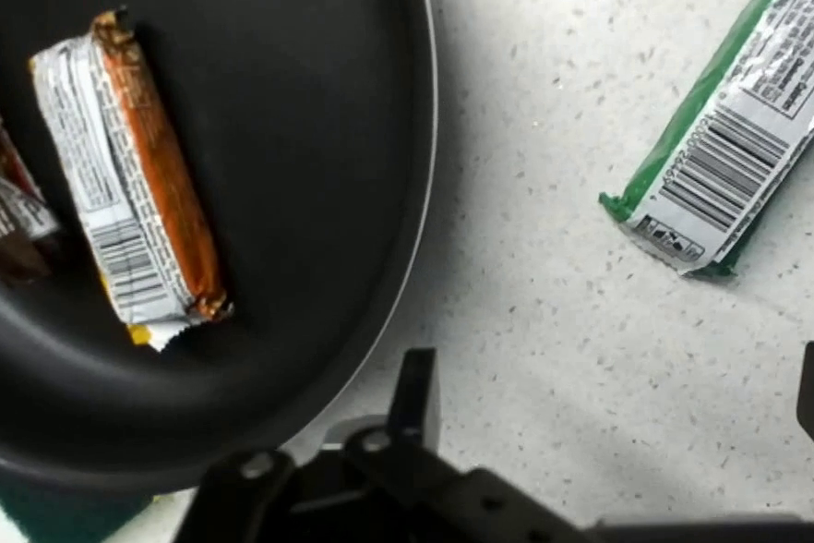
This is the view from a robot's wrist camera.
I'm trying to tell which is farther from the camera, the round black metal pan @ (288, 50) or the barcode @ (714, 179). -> The round black metal pan lies farther out.
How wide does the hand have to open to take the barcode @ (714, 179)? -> About 2.6 centimetres.
